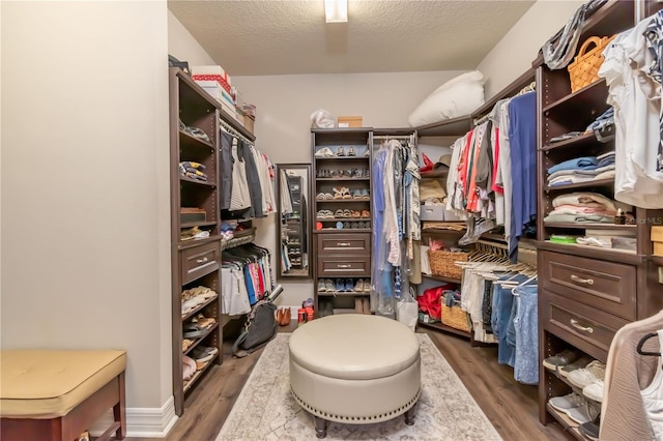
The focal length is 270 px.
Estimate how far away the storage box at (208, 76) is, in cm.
213.9
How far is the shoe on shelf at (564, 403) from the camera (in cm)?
142.1
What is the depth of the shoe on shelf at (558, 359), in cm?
143.9
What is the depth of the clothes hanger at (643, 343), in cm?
75.2
